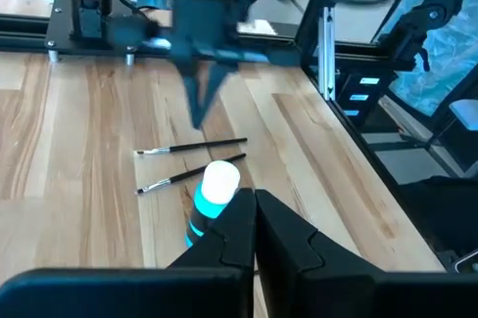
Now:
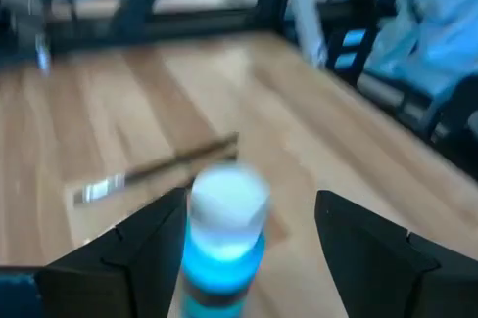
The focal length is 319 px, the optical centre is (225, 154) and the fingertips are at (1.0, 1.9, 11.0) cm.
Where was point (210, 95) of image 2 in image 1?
[237, 108]
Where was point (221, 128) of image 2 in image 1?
[238, 133]
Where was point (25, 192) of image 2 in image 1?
[112, 150]
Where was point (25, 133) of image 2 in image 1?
[114, 112]
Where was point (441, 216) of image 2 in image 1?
[368, 225]
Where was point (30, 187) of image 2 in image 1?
[115, 148]
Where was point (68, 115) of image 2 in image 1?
[140, 105]
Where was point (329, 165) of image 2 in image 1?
[305, 177]
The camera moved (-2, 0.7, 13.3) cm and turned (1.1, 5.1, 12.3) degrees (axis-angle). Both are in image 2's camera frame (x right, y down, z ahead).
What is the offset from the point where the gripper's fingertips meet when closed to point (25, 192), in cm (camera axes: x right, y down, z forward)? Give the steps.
Match in image 1: (112, 150)
Lens distortion: small
With the camera's turn undone = (112, 150) rotated by (-1.1, -5.1, -12.3) degrees = (82, 184)
Shift in x = 82 - 25 = 57 px
Pixels from centre = 82 - 225 = -143 px
Depth = (focal length × move right - pixels from centre × move ahead) / shift = (319 × (-2) - (-143) × 13.3) / 57 = (-638 - (-1901.9)) / 57 = 1263.9 / 57 = 22.2 cm
Right of the camera ≈ -14.1 cm
Down from the camera ≈ 2.7 cm
Offset = (right, down, depth) - fingertips = (-14.1, 2.7, 22.2) - (1.0, 1.9, 11.0) = (-15.1, 0.8, 11.2) cm
Between the fingers? no
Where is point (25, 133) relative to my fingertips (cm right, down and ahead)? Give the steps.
Match in image 1: (114, 112)
Lens distortion: small
With the camera's turn undone = (114, 112) rotated by (-1.1, -5.1, -12.3) degrees = (75, 145)
Shift in x = 75 - 25 = 50 px
Pixels from centre = 75 - 225 = -150 px
Depth = (focal length × move right - pixels from centre × move ahead) / shift = (319 × (-2) - (-150) × 13.3) / 50 = (-638 - (-1995)) / 50 = 1357 / 50 = 27.1 cm
Right of the camera = (x - centre x) × depth / focal length = (25 - 225) × 27.1 / 319 = -17.0 cm
Down from the camera = (y - centre y) × depth / focal length = (133 - 154) × 27.1 / 319 = -1.8 cm
Offset = (right, down, depth) - fingertips = (-17.0, -1.8, 27.1) - (1.0, 1.9, 11.0) = (-18.0, -3.7, 16.1) cm
Between the fingers? no
